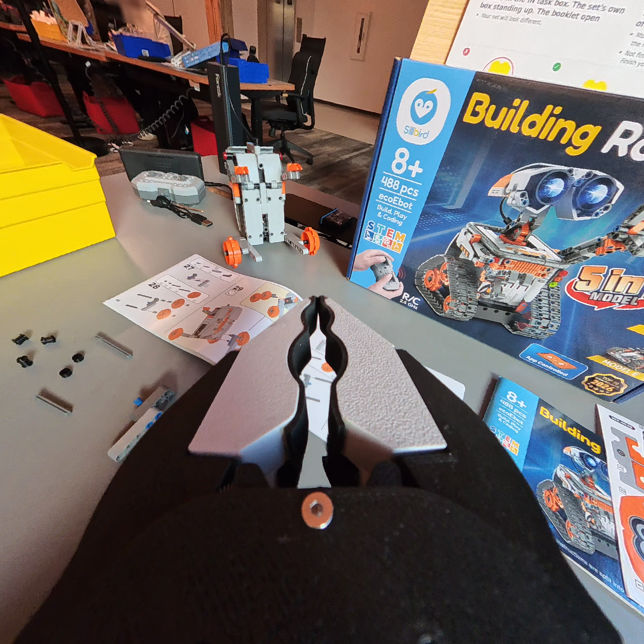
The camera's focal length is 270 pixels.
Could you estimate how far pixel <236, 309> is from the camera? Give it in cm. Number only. 28.9
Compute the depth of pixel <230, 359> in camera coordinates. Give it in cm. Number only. 9.2
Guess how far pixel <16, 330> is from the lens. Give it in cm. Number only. 25.2
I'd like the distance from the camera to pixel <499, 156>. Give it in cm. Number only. 21.8
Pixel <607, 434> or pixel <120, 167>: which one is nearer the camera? pixel <607, 434>
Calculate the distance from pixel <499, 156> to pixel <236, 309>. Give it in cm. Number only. 27.3
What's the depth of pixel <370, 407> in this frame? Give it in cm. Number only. 7.5
